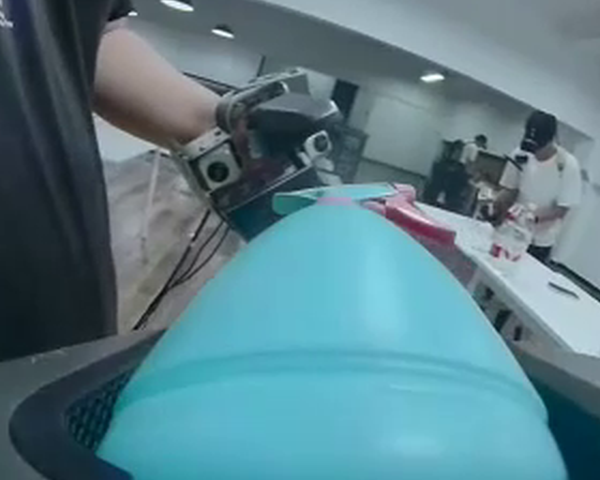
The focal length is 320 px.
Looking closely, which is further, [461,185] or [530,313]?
[461,185]

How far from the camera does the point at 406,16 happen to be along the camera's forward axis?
14.259 ft

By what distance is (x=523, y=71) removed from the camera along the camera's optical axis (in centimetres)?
467.5

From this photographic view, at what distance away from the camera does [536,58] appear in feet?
14.752

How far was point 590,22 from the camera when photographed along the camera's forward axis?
133.74 inches

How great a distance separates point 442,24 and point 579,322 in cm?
523.4

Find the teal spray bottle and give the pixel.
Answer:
[337, 378]

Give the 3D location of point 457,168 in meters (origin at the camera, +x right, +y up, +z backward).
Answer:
(2.814, 1.216, -5.318)

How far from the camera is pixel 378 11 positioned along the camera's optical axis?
4.343m

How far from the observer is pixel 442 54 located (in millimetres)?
4671

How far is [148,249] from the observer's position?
284.8cm

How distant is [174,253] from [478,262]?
2.444 meters

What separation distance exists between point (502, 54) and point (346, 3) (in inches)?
118.11

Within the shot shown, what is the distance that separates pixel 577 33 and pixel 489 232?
511.5 cm

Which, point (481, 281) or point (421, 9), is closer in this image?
point (481, 281)

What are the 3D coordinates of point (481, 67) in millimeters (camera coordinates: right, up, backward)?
(3232, 2981, -4733)

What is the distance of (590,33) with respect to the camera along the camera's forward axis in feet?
11.953

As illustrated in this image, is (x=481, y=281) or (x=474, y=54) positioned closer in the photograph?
(x=481, y=281)
